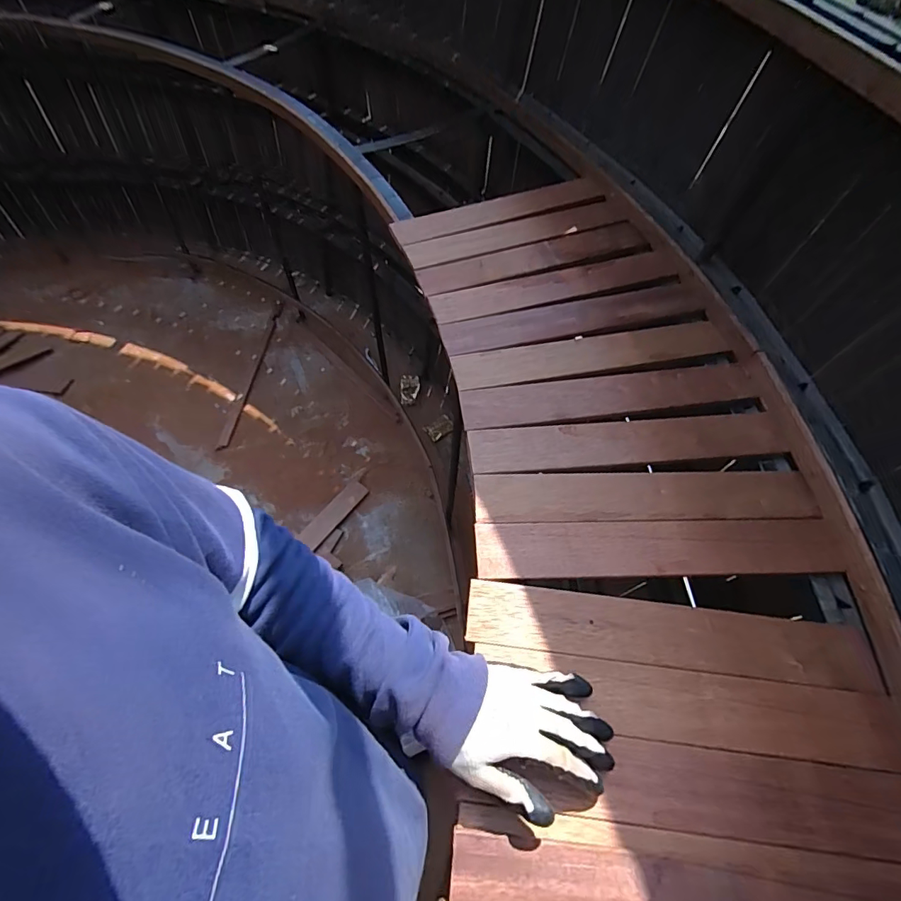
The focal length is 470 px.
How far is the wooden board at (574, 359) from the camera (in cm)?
68.2
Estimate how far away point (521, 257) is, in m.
0.776
